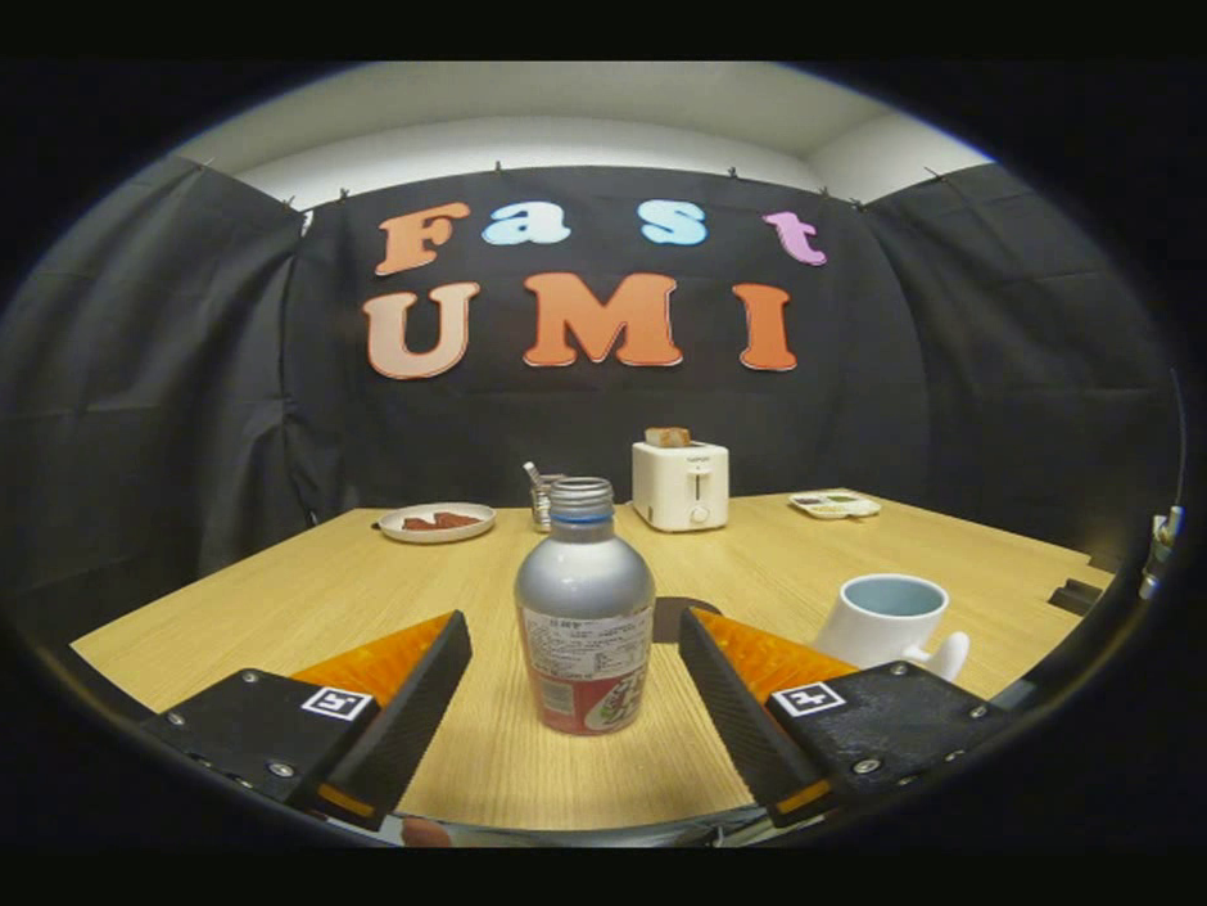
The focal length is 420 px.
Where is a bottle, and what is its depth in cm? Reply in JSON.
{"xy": [584, 612], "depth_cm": 16.2}
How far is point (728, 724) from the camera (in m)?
0.087
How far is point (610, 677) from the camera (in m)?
0.171
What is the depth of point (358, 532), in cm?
64.7
